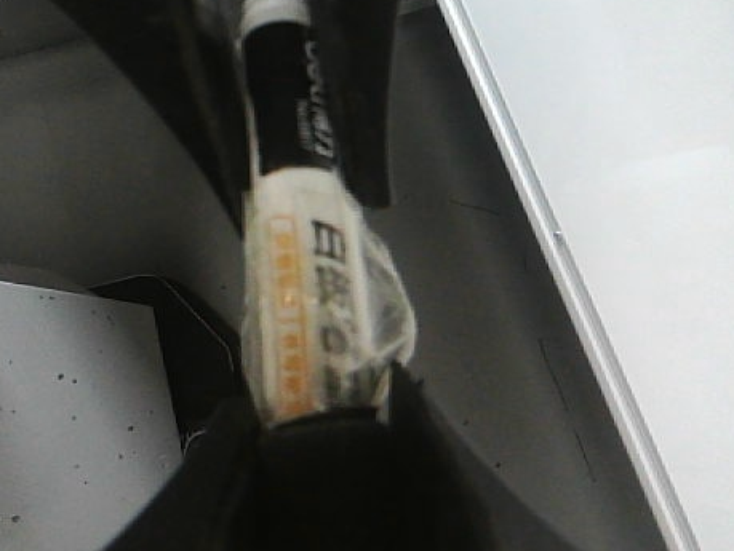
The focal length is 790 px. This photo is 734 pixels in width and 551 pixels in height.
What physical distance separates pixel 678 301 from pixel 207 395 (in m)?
0.684

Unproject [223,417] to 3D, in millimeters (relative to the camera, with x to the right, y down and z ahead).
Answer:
(-20, 20, 109)

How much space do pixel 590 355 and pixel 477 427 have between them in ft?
2.223

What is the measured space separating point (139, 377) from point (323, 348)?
78.0cm

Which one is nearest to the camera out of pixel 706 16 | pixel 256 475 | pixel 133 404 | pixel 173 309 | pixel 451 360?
pixel 256 475

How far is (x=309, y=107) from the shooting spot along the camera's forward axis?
5.34 inches

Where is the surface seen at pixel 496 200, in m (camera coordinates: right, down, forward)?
(0.198, -0.116, 1.223)

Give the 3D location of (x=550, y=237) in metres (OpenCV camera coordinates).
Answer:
(0.109, -0.023, 0.477)

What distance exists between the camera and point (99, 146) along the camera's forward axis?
1.224 metres

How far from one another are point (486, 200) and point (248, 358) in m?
1.128

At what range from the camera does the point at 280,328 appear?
0.118 m

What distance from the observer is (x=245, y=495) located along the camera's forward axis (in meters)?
0.086

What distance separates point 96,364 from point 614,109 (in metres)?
0.548

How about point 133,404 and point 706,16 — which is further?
point 133,404

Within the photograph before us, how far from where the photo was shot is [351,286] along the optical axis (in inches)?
4.92

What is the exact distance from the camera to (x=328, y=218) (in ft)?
0.422

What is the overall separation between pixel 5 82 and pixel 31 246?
0.297 metres

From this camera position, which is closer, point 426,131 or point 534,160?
point 534,160

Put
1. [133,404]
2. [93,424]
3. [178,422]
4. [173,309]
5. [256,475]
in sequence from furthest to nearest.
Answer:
[173,309] → [178,422] → [133,404] → [93,424] → [256,475]

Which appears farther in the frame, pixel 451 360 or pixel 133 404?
pixel 451 360

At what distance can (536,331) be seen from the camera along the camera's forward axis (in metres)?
1.159

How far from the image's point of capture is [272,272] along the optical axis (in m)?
0.123

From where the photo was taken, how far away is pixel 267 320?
119 millimetres
